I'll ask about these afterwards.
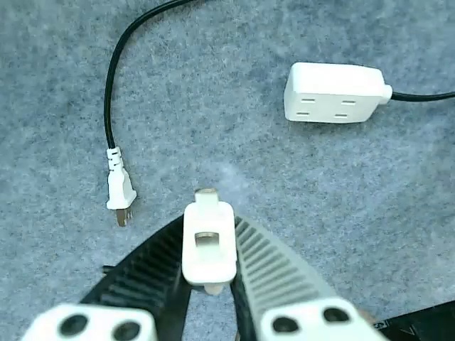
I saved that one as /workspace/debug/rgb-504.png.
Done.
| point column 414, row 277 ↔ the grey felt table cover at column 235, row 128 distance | 18.5 centimeters |
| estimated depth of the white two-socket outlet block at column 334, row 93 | 16.2 centimeters |
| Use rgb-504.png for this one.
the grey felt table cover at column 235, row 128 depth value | 20.0 centimeters |
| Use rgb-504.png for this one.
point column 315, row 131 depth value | 20.0 centimeters |
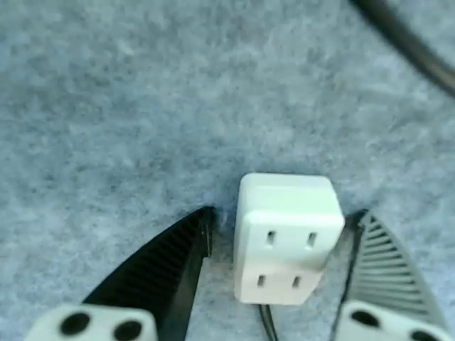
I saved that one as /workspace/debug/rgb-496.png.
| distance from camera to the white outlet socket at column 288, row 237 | 9.4 centimeters |
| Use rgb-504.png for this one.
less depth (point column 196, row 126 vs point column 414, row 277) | Point column 196, row 126 |
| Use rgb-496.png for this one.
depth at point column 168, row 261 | 9.7 centimeters |
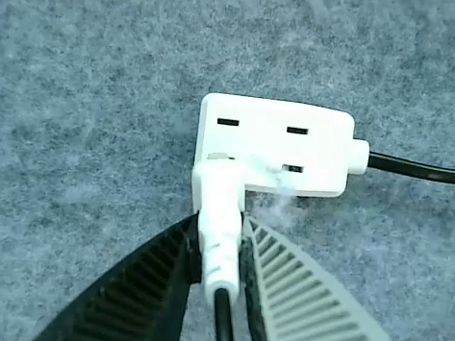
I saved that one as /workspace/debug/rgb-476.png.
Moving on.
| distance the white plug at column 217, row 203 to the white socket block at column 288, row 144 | 3.4 centimeters |
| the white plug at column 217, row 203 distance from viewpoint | 12.0 centimeters |
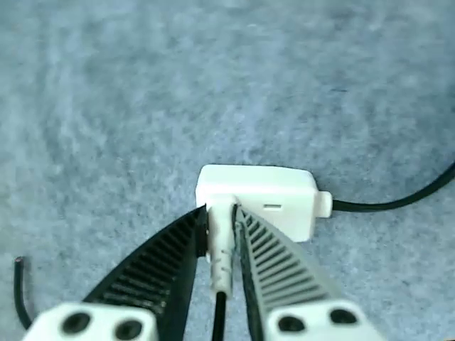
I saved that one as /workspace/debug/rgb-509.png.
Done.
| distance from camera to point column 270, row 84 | 18.8 centimeters |
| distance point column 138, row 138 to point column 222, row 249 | 10.3 centimeters |
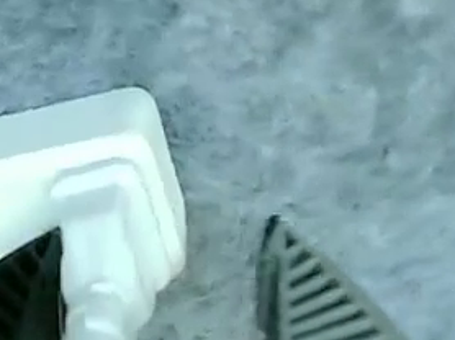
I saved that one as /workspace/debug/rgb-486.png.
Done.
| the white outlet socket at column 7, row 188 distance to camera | 11.4 centimeters |
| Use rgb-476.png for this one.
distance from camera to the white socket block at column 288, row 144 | 13.9 centimeters |
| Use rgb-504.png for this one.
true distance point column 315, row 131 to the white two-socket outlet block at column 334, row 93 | 4.1 centimeters |
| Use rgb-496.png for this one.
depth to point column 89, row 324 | 7.2 centimeters |
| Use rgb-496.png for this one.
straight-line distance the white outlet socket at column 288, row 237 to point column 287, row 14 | 5.9 centimeters |
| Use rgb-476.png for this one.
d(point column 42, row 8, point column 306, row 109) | 9.3 centimeters |
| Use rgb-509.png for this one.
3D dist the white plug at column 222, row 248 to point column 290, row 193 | 5.7 centimeters |
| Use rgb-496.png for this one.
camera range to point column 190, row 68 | 8.3 centimeters |
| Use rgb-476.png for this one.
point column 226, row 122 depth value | 13.7 centimeters |
